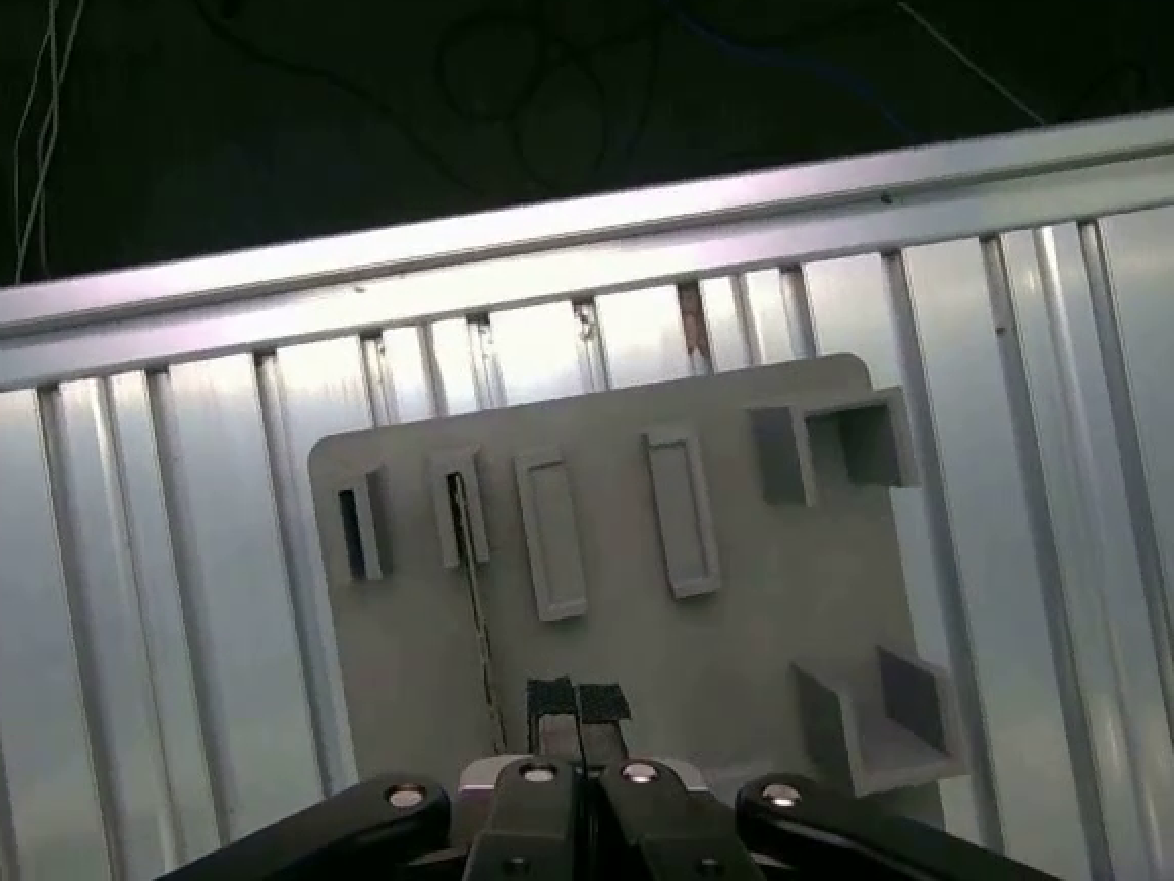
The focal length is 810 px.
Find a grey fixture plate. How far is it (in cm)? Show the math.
Position in the image: (682, 586)
Endpoints: (339, 643), (897, 554)
Span in pixels = sqrt((897 - 339)^2 + (643 - 554)^2) = 565 px
Physical span: about 20.6 cm
Distance from the camera = focal length * physical span / span in pixels = 810 * 20.6 / 565 = 29.5 cm
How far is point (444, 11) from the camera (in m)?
1.137
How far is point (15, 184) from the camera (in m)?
1.110
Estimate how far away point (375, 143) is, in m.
1.126
